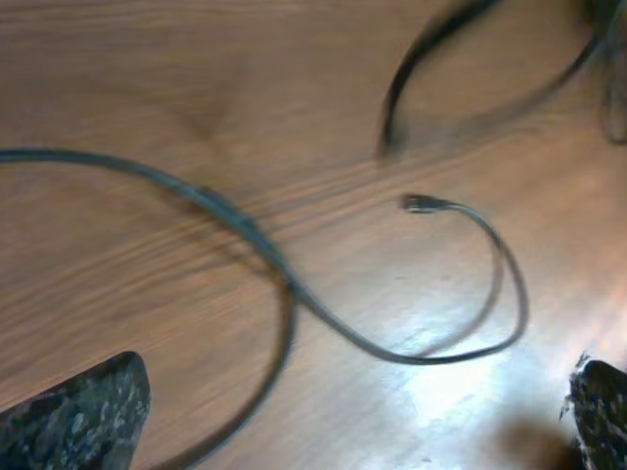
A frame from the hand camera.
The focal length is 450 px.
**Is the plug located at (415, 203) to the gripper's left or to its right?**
right

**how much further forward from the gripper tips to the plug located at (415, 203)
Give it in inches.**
11.5 inches

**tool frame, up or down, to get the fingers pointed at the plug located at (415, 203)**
down

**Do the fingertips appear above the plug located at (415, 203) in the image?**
no

